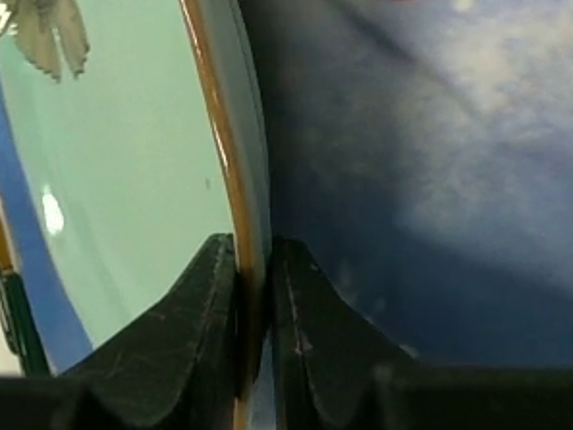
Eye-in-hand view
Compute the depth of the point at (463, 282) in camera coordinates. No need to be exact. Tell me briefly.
It's roughly 5 in from the lens.

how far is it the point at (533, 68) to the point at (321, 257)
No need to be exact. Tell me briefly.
Approximately 3 in.

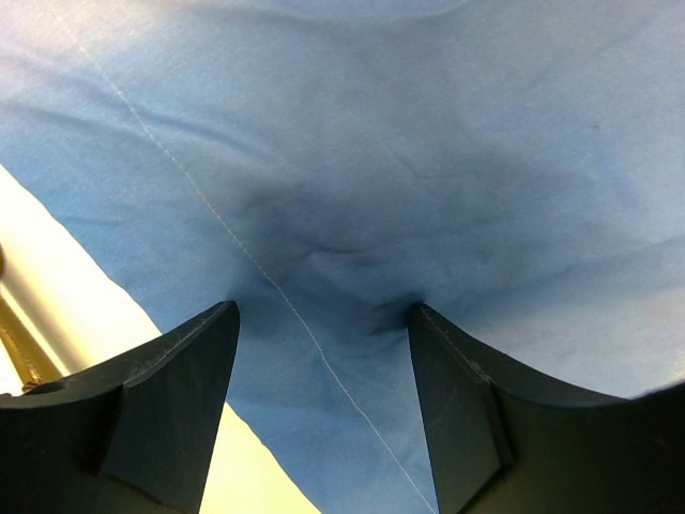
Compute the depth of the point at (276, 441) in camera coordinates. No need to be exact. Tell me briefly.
It's roughly 7 in from the lens.

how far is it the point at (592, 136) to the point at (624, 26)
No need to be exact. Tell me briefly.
Approximately 1 in.

